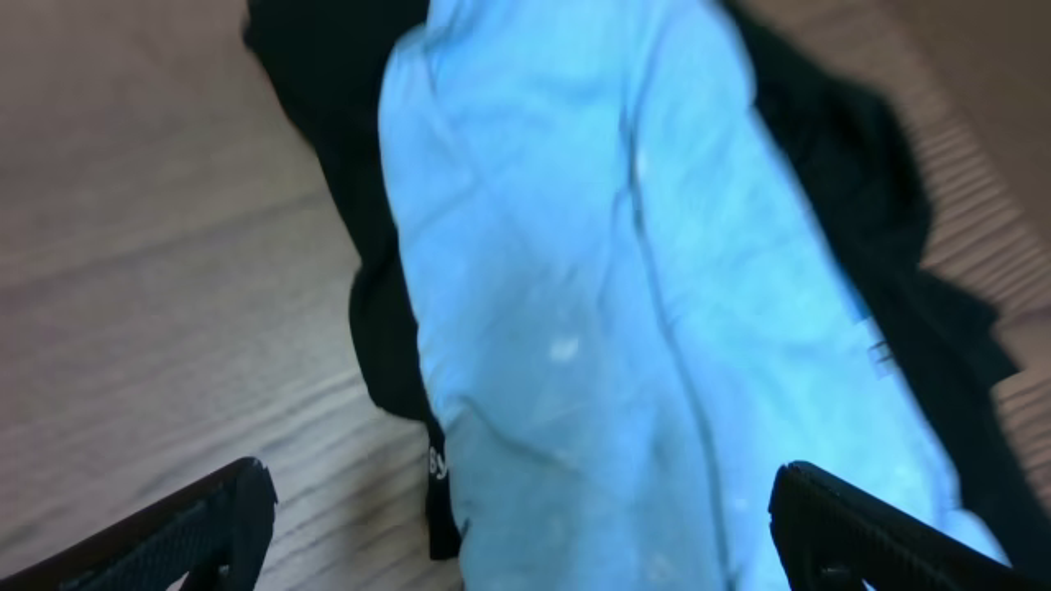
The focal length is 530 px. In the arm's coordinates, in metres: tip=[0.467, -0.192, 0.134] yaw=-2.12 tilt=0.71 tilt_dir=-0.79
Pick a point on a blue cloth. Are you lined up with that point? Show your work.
Blue cloth: at (647, 342)
Going straight down, the gripper lands at: (463, 458)
Error right in the picture ≈ 0.072 m
Error up in the picture ≈ 0.045 m
Picture right, in the arm's axes = (cos(yaw), sin(yaw)) = (cos(-2.12), sin(-2.12)) = (-0.522, -0.853)
Picture up, in the arm's axes = (-sin(yaw), cos(yaw)) = (0.853, -0.522)
Move = error right · picture right + error up · picture up = 0.072 · (-0.522, -0.853) + 0.045 · (0.853, -0.522) = (0.001, -0.085) m
Target = tip + move = (0.467, -0.192) + (0.001, -0.085) = (0.468, -0.277) m
Length of the move = √(0.001² + (-0.085)²) = 0.085 m
Lined up (within 0.02 m)? 0.085 ≥ 0.02, so no
